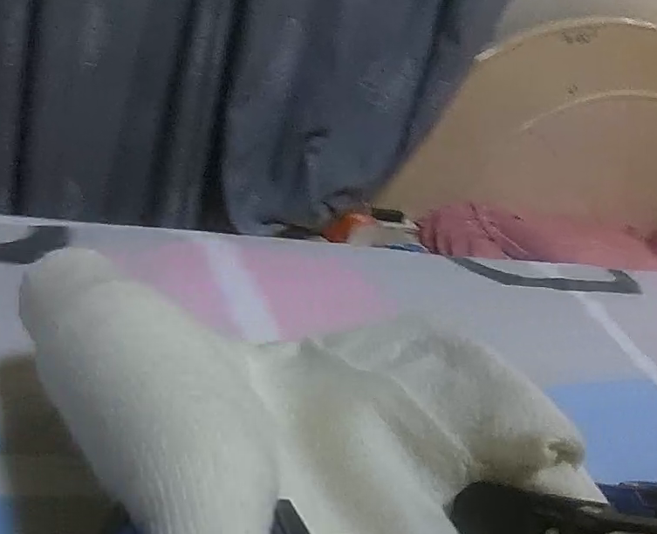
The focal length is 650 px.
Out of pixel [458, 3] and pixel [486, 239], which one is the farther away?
Pixel [486, 239].
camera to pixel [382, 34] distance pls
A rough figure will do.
1.3 m.
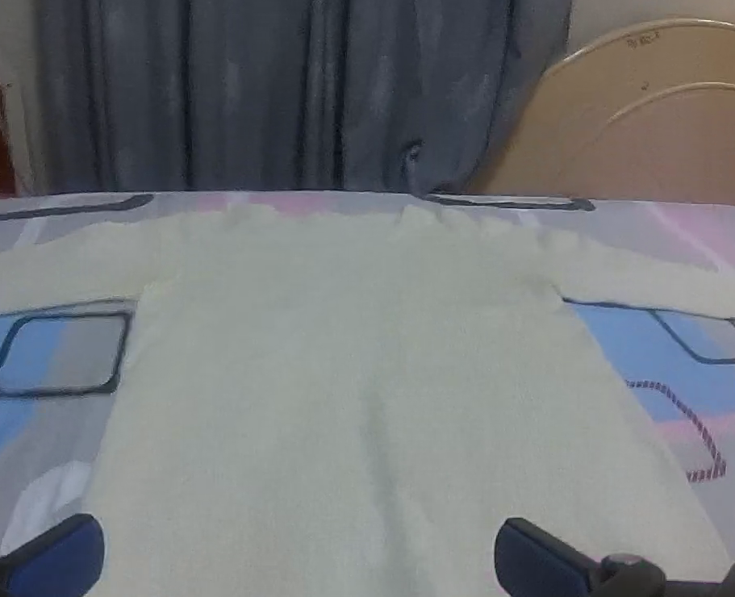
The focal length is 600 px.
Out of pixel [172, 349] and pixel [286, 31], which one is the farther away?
Pixel [286, 31].
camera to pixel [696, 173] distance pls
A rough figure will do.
1.7 m.
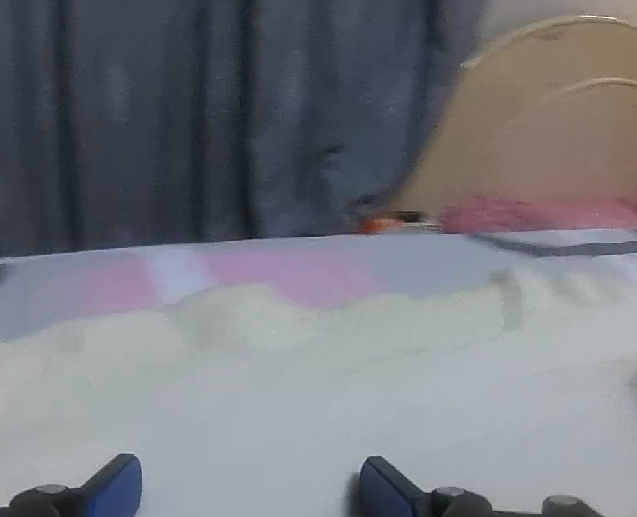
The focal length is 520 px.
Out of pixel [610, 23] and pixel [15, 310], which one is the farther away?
Pixel [610, 23].
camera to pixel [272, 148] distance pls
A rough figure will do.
1.1 m.
